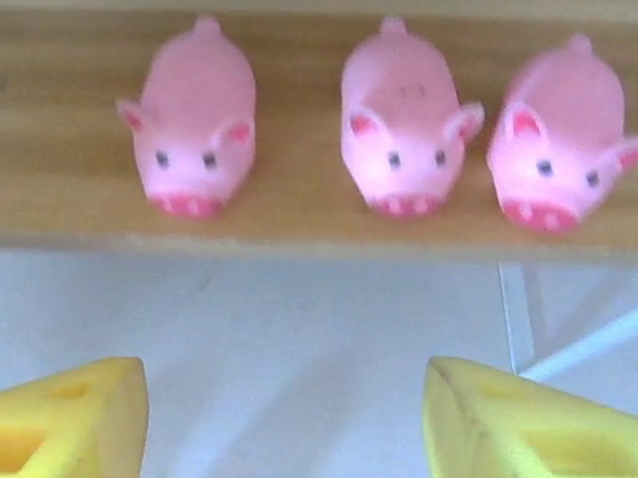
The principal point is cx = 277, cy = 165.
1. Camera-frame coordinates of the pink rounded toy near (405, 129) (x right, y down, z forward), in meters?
(0.030, -0.008, 0.148)
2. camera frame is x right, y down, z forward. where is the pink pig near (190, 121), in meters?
(-0.021, -0.010, 0.150)
